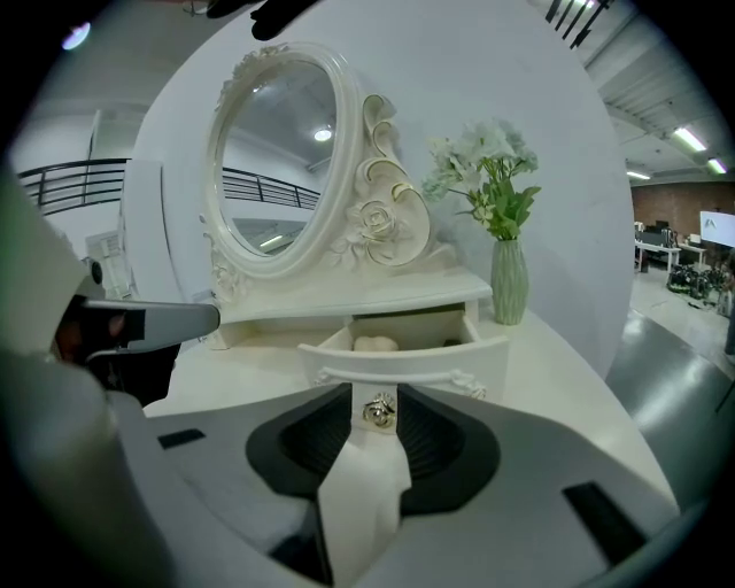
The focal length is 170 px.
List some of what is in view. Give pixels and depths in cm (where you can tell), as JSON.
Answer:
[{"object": "small gold knob", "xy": [380, 410]}, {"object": "drawer", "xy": [403, 361], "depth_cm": 10.2}, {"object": "oval mirror", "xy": [270, 161]}]

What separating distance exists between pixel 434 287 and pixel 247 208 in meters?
4.563

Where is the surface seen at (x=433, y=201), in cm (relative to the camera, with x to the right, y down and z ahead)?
(7.6, -11.7, 19.0)

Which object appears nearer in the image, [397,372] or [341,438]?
[341,438]

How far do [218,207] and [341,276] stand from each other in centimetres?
47.5

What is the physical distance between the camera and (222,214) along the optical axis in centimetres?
39.8

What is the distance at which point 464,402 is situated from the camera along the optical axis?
7.1 centimetres

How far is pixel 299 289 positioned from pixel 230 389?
0.782ft

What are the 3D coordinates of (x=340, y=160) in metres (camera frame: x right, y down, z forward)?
(-0.053, -0.232, 0.248)

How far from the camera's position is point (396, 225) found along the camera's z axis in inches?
10.40

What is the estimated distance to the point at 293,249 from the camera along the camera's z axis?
330mm

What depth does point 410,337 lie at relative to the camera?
20.0 centimetres

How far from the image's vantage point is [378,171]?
0.248m

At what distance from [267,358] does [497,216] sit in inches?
17.02

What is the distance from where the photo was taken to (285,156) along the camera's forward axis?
355.2 cm

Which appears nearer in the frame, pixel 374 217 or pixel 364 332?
pixel 364 332

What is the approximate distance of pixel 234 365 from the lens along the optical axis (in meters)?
0.291

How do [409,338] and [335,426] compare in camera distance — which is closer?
[335,426]
